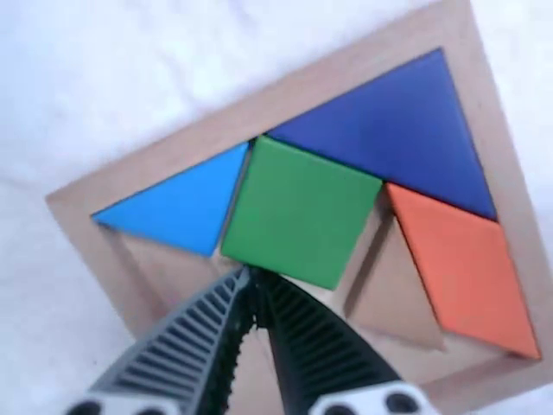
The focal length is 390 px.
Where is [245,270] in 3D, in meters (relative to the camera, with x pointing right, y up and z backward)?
(-0.009, -0.019, -0.117)

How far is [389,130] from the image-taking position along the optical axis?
0.333ft

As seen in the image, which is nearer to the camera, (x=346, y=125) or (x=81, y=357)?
(x=346, y=125)

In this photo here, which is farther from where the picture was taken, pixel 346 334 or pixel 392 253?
pixel 392 253

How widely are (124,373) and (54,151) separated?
0.066m

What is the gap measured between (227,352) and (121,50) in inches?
3.26

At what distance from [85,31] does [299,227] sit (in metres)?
0.077

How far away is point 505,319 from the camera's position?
11.7 cm

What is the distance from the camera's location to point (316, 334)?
9.4 centimetres

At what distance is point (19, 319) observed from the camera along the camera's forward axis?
0.417 feet

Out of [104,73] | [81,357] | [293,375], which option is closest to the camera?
[293,375]

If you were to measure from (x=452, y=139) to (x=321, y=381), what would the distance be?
0.223 feet

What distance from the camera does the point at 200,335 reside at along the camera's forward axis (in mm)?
93

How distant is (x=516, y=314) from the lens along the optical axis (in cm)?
11.7

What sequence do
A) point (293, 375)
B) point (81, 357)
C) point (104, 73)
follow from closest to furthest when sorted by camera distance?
1. point (293, 375)
2. point (104, 73)
3. point (81, 357)

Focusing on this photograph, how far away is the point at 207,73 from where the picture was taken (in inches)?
4.16

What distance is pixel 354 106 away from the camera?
0.329 feet

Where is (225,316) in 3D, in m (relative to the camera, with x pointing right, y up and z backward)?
(-0.013, -0.027, -0.099)

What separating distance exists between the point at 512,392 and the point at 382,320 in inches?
1.98

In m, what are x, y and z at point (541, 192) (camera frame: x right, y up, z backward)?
(0.078, 0.005, -0.115)

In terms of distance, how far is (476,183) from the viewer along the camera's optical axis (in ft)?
0.344

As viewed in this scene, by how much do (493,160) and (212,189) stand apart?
0.076 m

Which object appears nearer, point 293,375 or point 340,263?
point 293,375
